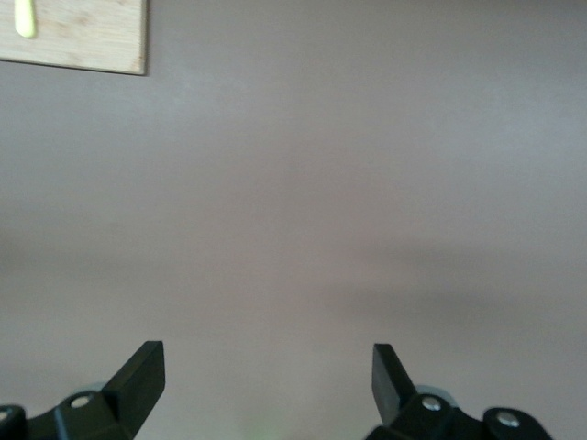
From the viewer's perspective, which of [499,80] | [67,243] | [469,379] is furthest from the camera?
[469,379]

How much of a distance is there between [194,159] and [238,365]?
359 millimetres

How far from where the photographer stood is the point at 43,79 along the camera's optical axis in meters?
0.527

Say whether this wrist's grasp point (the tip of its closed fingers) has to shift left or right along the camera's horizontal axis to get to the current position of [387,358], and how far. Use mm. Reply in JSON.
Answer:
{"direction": "right", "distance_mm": 45}

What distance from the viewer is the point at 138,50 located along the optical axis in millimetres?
509

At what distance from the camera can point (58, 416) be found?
0.325ft

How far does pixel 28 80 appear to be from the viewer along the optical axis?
0.528m

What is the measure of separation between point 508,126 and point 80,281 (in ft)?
2.390

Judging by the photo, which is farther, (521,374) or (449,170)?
(521,374)

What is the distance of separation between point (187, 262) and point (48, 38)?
385mm

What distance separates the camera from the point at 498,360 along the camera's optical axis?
1.997 feet

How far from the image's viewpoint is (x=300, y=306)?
594 millimetres

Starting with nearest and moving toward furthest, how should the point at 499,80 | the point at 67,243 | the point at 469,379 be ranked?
1. the point at 499,80
2. the point at 67,243
3. the point at 469,379

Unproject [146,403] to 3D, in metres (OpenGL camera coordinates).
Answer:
(-0.057, -0.069, -0.133)

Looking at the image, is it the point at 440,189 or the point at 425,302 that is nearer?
the point at 440,189

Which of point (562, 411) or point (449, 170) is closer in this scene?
point (449, 170)

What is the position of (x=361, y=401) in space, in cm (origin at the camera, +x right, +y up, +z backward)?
(11.8, -32.2, -62.9)

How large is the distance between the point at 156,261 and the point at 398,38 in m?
0.508

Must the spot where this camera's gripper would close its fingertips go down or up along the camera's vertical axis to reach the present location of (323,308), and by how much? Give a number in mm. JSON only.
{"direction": "down", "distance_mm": 86}

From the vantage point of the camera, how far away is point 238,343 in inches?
23.98

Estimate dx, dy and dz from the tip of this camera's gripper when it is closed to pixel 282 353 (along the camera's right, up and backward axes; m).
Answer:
(-0.011, -0.168, -0.448)

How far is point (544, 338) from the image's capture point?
599 millimetres

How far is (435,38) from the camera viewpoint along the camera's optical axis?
50.9cm

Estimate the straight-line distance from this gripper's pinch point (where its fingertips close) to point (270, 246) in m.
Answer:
0.412

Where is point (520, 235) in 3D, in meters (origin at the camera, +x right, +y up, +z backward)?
(0.360, -0.022, -0.564)

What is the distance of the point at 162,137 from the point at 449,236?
477 millimetres

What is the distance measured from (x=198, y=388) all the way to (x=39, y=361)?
0.931ft
